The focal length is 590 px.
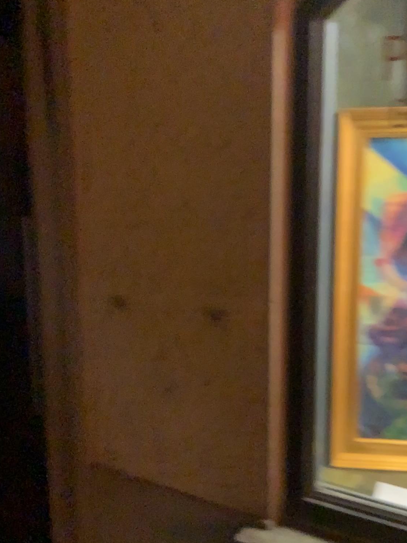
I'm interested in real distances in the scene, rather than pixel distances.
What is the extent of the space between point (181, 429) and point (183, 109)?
0.75 m

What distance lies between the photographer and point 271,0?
1145mm

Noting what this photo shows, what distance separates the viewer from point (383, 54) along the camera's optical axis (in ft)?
4.35

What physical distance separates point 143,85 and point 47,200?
1.39 ft

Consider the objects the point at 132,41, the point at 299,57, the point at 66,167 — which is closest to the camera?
the point at 299,57

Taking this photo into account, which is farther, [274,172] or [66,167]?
[66,167]

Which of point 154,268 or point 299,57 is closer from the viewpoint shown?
point 299,57

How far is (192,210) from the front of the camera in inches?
51.8

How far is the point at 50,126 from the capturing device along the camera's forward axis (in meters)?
1.50

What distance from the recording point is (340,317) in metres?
1.51

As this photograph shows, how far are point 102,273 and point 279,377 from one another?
20.7 inches

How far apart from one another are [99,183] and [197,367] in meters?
0.51

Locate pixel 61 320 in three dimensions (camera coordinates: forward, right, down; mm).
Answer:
(1589, -381, 131)

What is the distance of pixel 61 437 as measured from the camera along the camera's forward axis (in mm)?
1634

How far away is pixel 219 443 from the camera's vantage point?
1374 mm

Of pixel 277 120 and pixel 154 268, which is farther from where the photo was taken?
pixel 154 268

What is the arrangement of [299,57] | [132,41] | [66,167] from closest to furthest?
1. [299,57]
2. [132,41]
3. [66,167]

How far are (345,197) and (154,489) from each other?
2.90 ft

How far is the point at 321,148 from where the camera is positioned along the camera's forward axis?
1274mm

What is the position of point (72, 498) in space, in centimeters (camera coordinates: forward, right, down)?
(166, -37, 63)

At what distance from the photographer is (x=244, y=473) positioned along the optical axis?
1350mm

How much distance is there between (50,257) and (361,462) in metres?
0.98

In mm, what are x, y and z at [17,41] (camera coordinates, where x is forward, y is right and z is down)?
(1790, -561, -694)
